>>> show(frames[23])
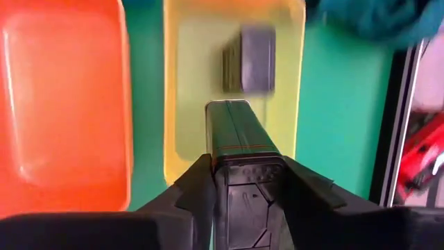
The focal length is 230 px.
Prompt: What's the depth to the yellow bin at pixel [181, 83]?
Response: 256 millimetres.

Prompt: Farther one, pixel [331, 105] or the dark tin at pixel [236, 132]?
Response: Pixel [331, 105].

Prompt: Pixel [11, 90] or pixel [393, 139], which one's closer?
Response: Pixel [11, 90].

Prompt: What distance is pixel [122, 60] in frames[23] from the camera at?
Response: 239 millimetres.

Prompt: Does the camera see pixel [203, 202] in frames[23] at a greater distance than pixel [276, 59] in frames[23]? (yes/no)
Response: No.

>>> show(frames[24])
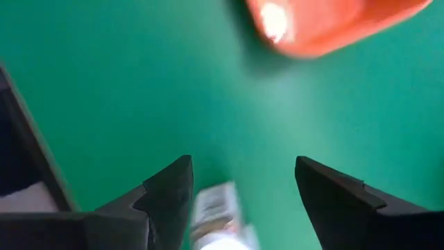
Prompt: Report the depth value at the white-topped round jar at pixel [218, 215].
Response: 198 millimetres.

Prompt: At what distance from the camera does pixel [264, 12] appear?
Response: 228 millimetres.

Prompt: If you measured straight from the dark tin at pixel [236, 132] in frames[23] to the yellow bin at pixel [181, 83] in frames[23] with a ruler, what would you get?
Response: 169 millimetres.

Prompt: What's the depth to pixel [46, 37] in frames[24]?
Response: 232 millimetres.

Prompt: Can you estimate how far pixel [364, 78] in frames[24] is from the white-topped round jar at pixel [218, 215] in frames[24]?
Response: 216 millimetres.

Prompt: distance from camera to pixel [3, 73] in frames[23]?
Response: 218 millimetres.

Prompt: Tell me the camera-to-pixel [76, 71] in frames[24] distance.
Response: 239 millimetres.

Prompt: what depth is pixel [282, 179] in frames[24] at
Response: 271 millimetres.

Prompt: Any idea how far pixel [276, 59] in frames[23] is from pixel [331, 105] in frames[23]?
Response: 114 millimetres.

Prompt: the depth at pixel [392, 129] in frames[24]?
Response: 264 millimetres.

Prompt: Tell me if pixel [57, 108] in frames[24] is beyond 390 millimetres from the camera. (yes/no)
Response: No.

